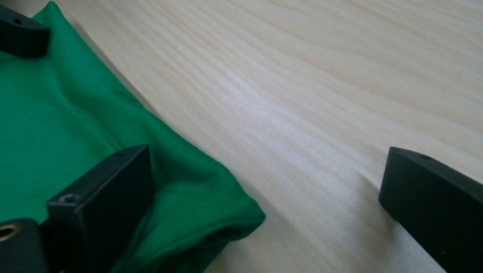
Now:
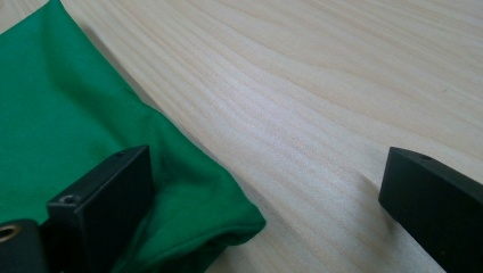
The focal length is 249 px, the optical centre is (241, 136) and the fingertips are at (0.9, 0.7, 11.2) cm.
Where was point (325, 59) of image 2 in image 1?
[342, 43]
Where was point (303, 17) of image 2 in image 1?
[320, 4]
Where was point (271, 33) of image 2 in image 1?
[289, 18]
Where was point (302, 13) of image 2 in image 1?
[319, 0]
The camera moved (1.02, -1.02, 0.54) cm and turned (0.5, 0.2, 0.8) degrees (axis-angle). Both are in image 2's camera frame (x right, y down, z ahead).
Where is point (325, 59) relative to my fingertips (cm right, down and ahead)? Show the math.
Same point in image 1: (342, 43)
Lens distortion: small
Corrected for the turn = (342, 43) rotated by (-0.5, -0.2, -0.8) degrees = (339, 44)
Shift in y = 44 - 59 = -15 px
Pixels from centre = 44 - 136 = -92 px
Depth = (focal length * move down - pixels from centre * move ahead) / shift = (249 * (-1.02) - (-92) * 0.54) / (-15) = (-253.98 - (-49.68)) / (-15) = -204.3 / (-15) = 13.6 cm
Right of the camera = (x - centre x) * depth / focal length = (325 - 241) * 13.6 / 249 = 4.6 cm
Down from the camera = (y - centre y) * depth / focal length = (59 - 136) * 13.6 / 249 = -4.2 cm
Offset = (right, down, depth) - fingertips = (4.6, -4.2, 13.6) - (0.9, 0.7, 11.2) = (3.7, -4.9, 2.4) cm
Would closing now pinch that exact spot? no
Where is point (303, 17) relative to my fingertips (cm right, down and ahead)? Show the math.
Same point in image 1: (320, 4)
Lens distortion: small
Corrected for the turn = (320, 4) rotated by (-0.5, -0.2, -0.8) degrees = (317, 6)
Shift in x = 317 - 303 = 14 px
Pixels from centre = 317 - 241 = 76 px
Depth = (focal length * move right - pixels from centre * move ahead) / shift = (249 * 1.02 - 76 * 0.54) / 14 = (253.98 - 41.04) / 14 = 212.94 / 14 = 15.2 cm
Right of the camera = (x - centre x) * depth / focal length = (303 - 241) * 15.2 / 249 = 3.8 cm
Down from the camera = (y - centre y) * depth / focal length = (17 - 136) * 15.2 / 249 = -7.3 cm
Offset = (right, down, depth) - fingertips = (3.8, -7.3, 15.2) - (0.9, 0.7, 11.2) = (2.9, -8.0, 4.0) cm
Would closing now pinch that exact spot? no
